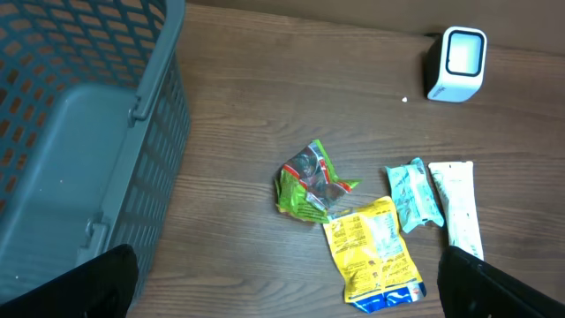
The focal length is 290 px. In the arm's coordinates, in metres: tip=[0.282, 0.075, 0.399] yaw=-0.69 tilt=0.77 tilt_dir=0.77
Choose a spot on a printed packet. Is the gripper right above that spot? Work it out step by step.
Printed packet: pixel (311, 188)
Going straight down, the gripper lands at: (257, 251)
Gap right in the picture ≈ 0.084 m
Gap up in the picture ≈ 0.101 m
Picture right, in the arm's axes = (cos(yaw), sin(yaw)) = (cos(-0.69), sin(-0.69)) = (0.771, -0.637)
Picture up, in the arm's axes = (-sin(yaw), cos(yaw)) = (0.637, 0.771)
Move = gap right · picture right + gap up · picture up = 0.084 · (0.771, -0.637) + 0.101 · (0.637, 0.771) = (0.129, 0.024) m
Target = tip + move = (0.282, 0.075) + (0.129, 0.024) = (0.411, 0.099) m
Distance to move = √(0.129² + 0.024²) = 0.131 m
Lined up (within 0.02 m)? 0.131 ≥ 0.02, so no
